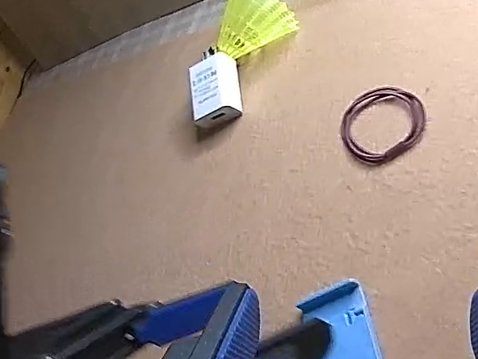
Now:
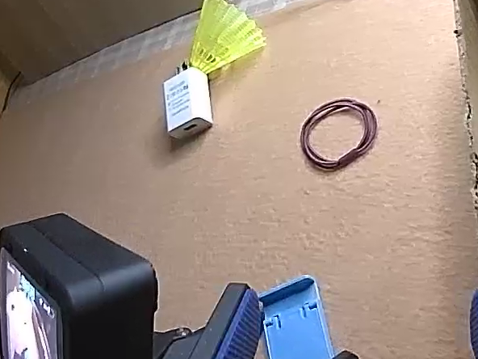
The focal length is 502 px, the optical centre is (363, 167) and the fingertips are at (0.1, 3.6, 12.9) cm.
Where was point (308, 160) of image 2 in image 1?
[350, 153]
